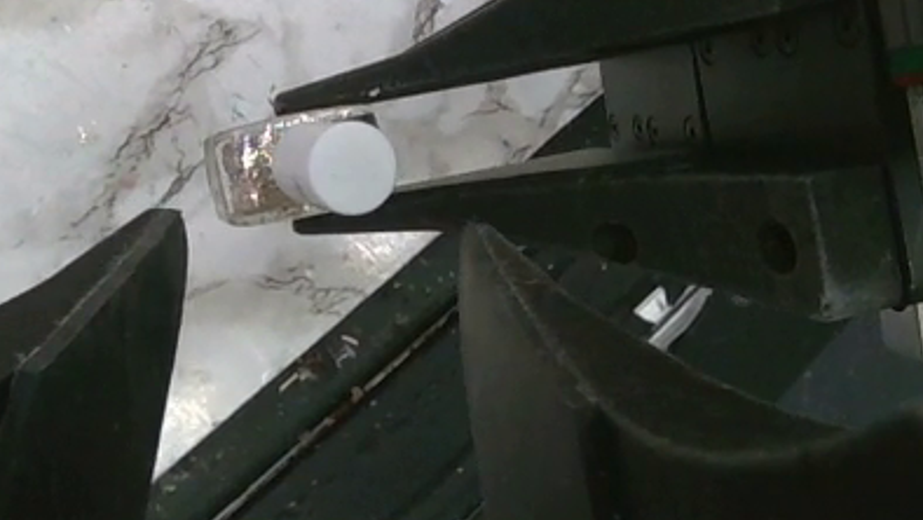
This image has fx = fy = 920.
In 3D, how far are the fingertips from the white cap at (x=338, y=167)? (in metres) 0.013
